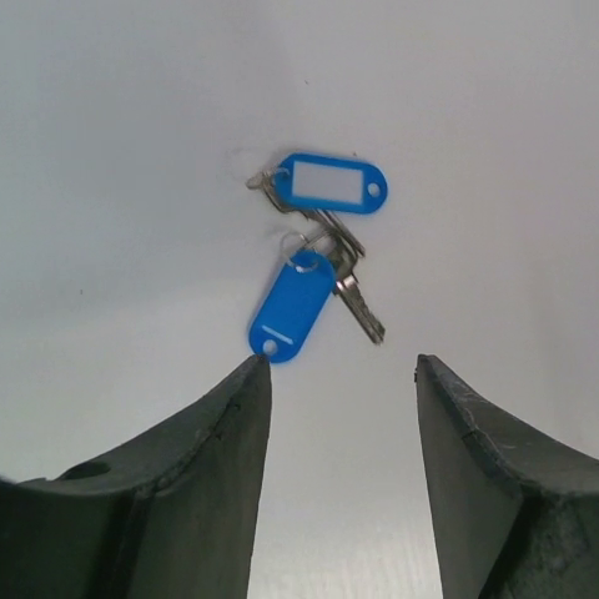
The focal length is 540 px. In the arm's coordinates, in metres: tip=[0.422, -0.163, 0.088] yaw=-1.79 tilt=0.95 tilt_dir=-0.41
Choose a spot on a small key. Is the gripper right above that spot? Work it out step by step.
Small key: pixel (343, 258)
Going straight down, the gripper lands at: (296, 353)
Offset right in the image ≈ 0.020 m
Offset up in the image ≈ 0.040 m
Image right, in the arm's axes = (cos(yaw), sin(yaw)) = (cos(-1.79), sin(-1.79)) = (-0.217, -0.976)
Image up, in the arm's axes = (-sin(yaw), cos(yaw)) = (0.976, -0.217)
Move = offset right * image right + offset up * image up = 0.020 * (-0.217, -0.976) + 0.040 * (0.976, -0.217) = (0.035, -0.028) m
Goal = tip + move = (0.422, -0.163) + (0.035, -0.028) = (0.457, -0.191) m
Distance to move = sqrt(0.035^2 + (-0.028)^2) = 0.045 m
Lined up (within 0.02 m)? 0.045 >= 0.02, so no
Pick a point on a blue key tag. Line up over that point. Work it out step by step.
Blue key tag: pixel (317, 181)
Going straight down, the gripper lands at: (296, 353)
Offset right in the image ≈ 0.008 m
Offset up in the image ≈ 0.071 m
Image right, in the arm's axes = (cos(yaw), sin(yaw)) = (cos(-1.79), sin(-1.79)) = (-0.217, -0.976)
Image up, in the arm's axes = (-sin(yaw), cos(yaw)) = (0.976, -0.217)
Move = offset right * image right + offset up * image up = 0.008 * (-0.217, -0.976) + 0.071 * (0.976, -0.217) = (0.068, -0.023) m
Goal = tip + move = (0.422, -0.163) + (0.068, -0.023) = (0.490, -0.186) m
Distance to move = sqrt(0.068^2 + (-0.023)^2) = 0.072 m
Lined up before moving (within 0.02 m)? 0.072 >= 0.02, so no
